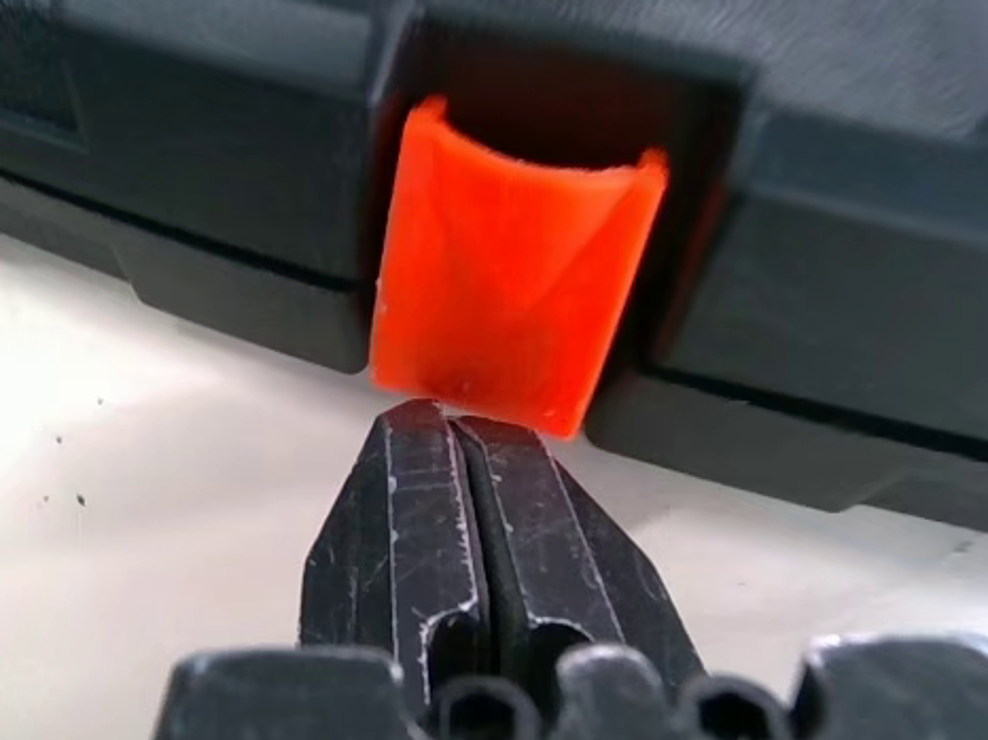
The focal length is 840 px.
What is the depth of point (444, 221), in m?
0.084
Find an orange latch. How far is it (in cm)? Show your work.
Location: (509, 291)
Opposite edges: (385, 240), (628, 298)
Size in the image = √((628 - 385)² + (298 - 240)²) = 250 px
True size ≈ 2.6 cm
Distance = focal length · true size / size in the image = 840 · 2.6 / 250 = 8.7 cm
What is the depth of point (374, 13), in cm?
8.1
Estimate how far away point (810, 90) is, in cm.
7.4
